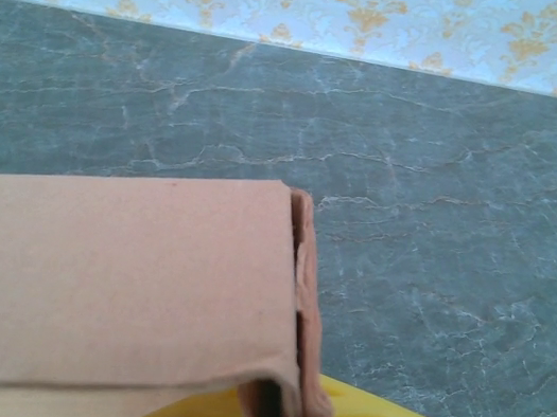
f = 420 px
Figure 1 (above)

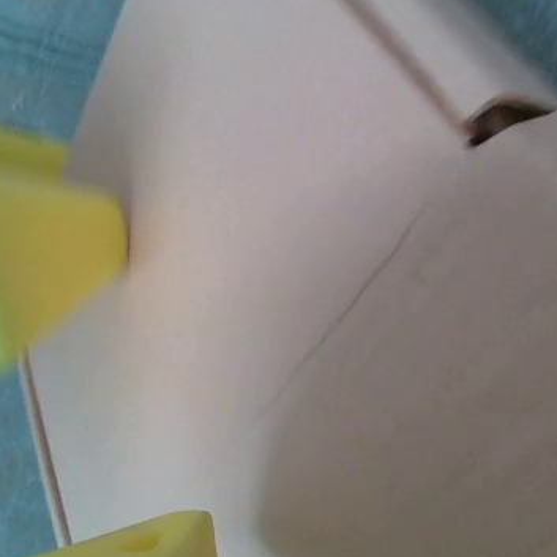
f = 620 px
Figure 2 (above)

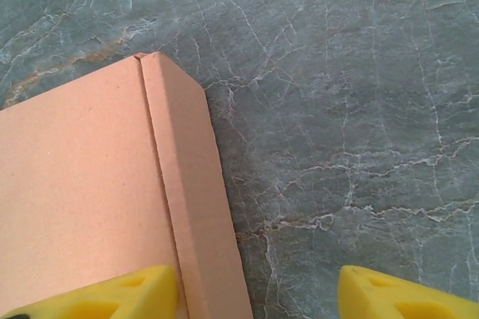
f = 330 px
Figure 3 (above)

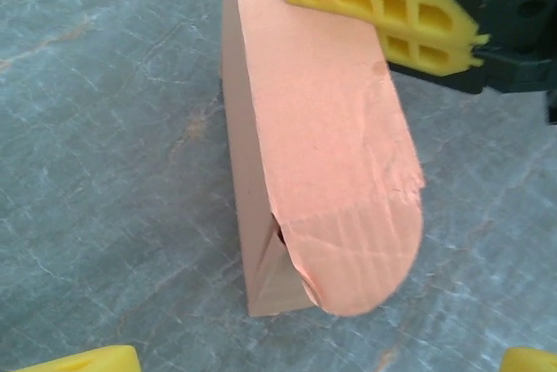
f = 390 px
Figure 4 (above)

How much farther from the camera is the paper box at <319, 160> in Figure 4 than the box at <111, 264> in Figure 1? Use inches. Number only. 1.3
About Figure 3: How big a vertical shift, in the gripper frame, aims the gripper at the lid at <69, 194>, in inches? up by 0.6
